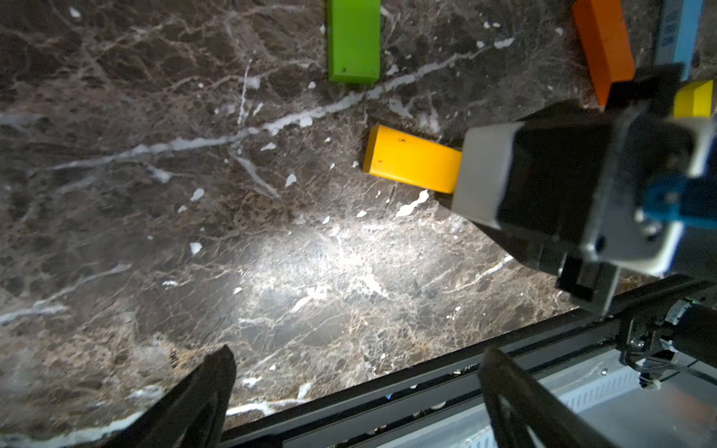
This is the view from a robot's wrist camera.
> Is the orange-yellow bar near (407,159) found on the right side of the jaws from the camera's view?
Yes
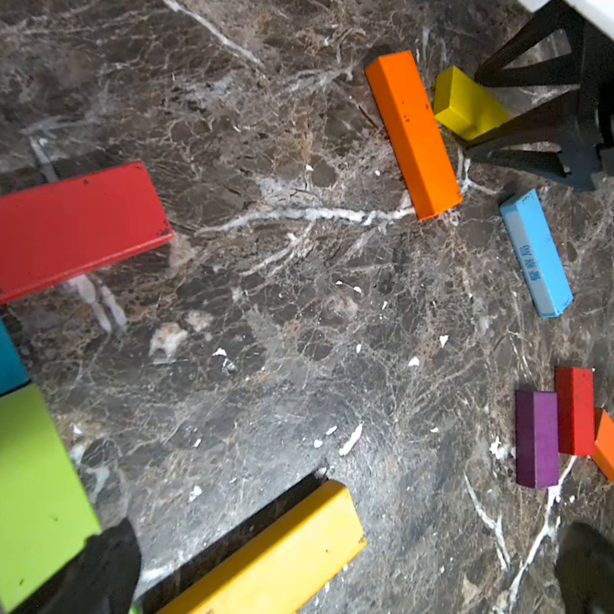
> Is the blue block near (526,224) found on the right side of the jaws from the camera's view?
Yes
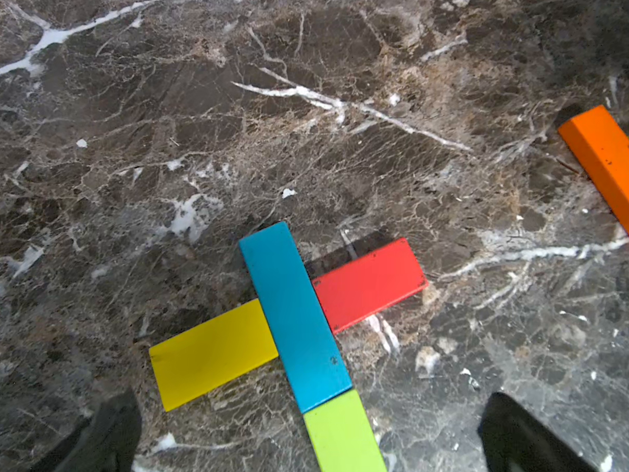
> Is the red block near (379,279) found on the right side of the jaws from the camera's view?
Yes
